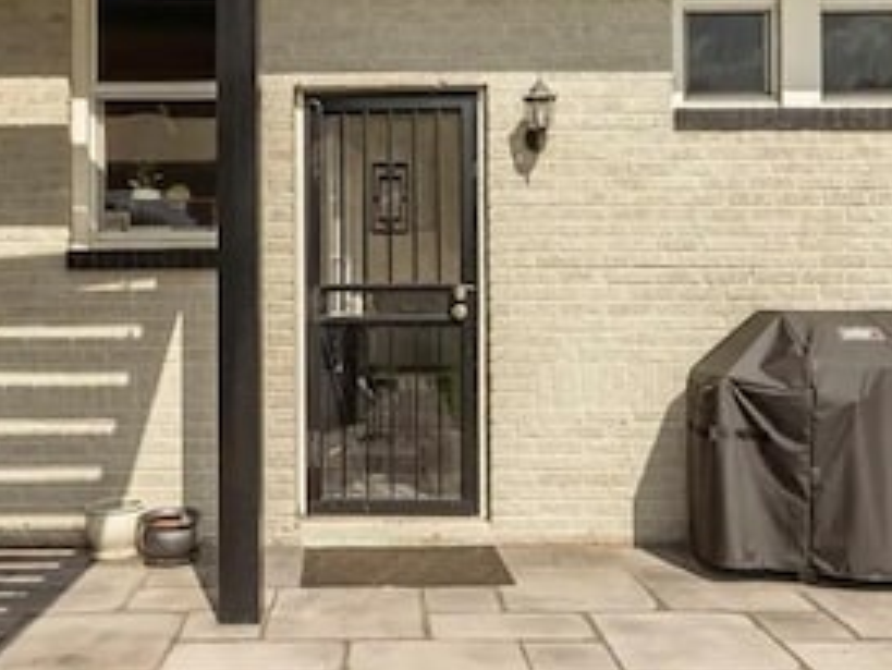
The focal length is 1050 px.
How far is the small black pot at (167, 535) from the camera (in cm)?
478.1
